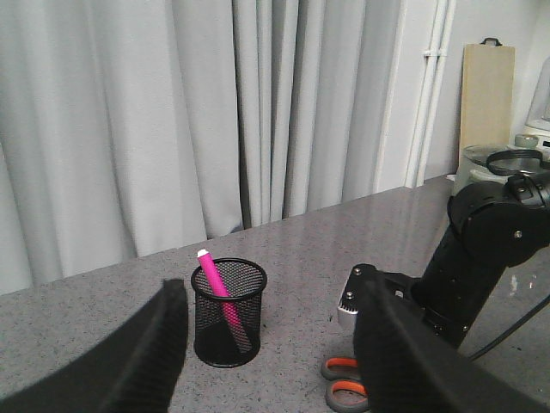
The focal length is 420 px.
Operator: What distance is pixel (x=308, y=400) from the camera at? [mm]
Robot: 461 mm.
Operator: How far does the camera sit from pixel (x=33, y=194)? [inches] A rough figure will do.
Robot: 24 in.
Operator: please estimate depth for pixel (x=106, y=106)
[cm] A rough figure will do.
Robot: 63 cm.
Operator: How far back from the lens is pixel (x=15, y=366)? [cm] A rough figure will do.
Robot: 48 cm.
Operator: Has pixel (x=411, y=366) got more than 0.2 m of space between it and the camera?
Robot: No.
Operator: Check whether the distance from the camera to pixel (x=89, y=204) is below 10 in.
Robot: No.
